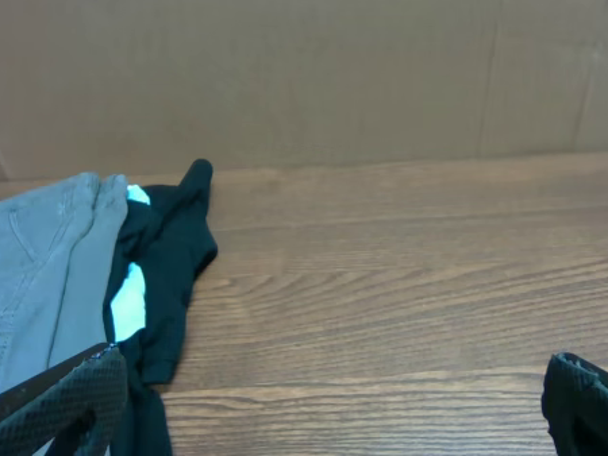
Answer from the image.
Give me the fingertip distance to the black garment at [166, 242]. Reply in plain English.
The Euclidean distance from the gripper fingertips to the black garment at [166, 242] is 34.2 cm.
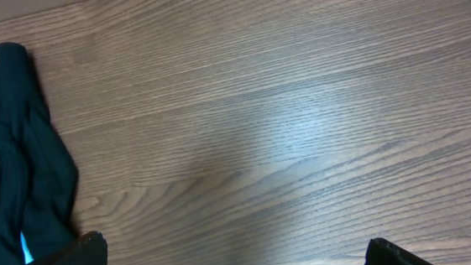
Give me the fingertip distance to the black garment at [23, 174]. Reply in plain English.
The Euclidean distance from the gripper fingertips to the black garment at [23, 174] is 33.0 cm.
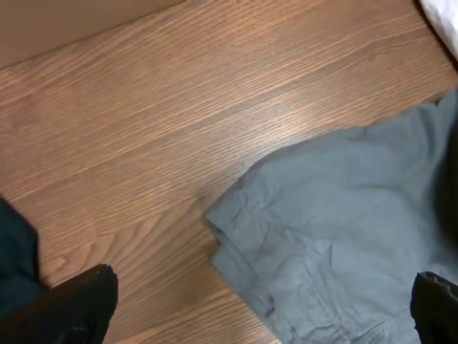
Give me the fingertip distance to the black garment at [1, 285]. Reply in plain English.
The Euclidean distance from the gripper fingertips to the black garment at [1, 285] is 38.9 cm.
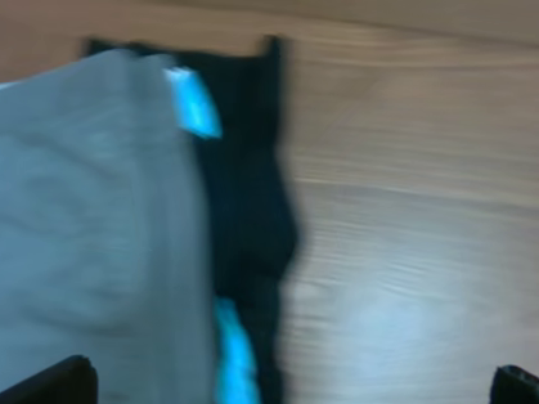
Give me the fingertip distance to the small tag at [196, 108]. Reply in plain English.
The Euclidean distance from the gripper fingertips to the small tag at [196, 108] is 29.6 cm.
